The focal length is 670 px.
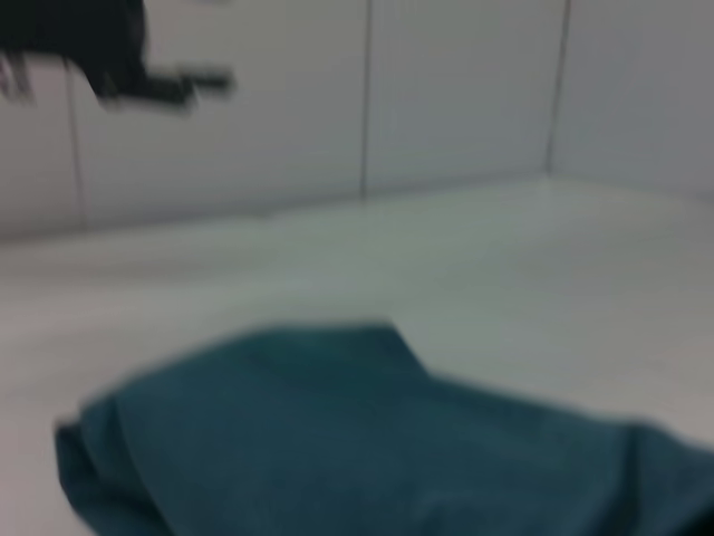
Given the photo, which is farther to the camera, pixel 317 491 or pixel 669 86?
pixel 669 86

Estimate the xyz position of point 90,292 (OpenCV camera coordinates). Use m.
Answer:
(-0.223, 0.017, 0.558)

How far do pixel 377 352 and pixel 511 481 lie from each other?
0.145 metres

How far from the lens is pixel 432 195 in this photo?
0.997m

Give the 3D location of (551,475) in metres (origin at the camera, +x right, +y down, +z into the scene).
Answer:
(0.085, 0.092, 0.306)

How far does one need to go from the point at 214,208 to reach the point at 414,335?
19.22 inches

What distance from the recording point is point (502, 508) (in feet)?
0.912

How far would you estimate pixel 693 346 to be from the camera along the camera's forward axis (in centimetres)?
49.1

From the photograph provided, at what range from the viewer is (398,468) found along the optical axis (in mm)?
308

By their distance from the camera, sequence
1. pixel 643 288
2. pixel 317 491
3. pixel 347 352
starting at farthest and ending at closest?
pixel 643 288, pixel 347 352, pixel 317 491

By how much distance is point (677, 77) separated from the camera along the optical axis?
1011 mm

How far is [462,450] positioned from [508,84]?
0.905m

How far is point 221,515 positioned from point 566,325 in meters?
0.332

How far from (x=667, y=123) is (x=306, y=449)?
0.921 metres

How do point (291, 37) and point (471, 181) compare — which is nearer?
point (291, 37)

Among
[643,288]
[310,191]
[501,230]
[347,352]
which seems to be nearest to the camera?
[347,352]

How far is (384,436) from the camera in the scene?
33.2 centimetres

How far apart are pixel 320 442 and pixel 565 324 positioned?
0.269 meters

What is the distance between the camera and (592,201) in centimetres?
98.0

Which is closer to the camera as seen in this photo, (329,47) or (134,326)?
(134,326)

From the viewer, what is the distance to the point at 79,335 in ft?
1.564

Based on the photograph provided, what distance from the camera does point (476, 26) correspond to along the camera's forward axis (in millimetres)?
1045

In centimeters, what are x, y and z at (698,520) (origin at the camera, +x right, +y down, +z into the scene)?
(13.7, 10.2, 27.7)
